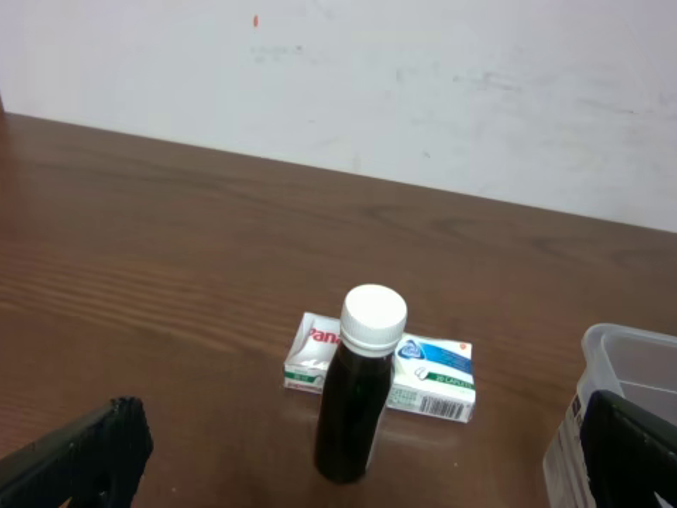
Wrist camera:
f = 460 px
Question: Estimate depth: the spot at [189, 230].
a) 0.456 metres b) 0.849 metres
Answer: a)

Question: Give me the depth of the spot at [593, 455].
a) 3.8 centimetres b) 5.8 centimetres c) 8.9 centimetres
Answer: c)

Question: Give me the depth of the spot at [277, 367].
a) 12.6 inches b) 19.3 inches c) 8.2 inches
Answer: a)

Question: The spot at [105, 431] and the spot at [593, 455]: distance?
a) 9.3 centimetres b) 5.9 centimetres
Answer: a)

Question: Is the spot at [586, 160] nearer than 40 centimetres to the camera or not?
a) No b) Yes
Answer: a)

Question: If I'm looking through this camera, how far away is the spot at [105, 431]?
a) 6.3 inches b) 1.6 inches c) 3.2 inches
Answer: c)

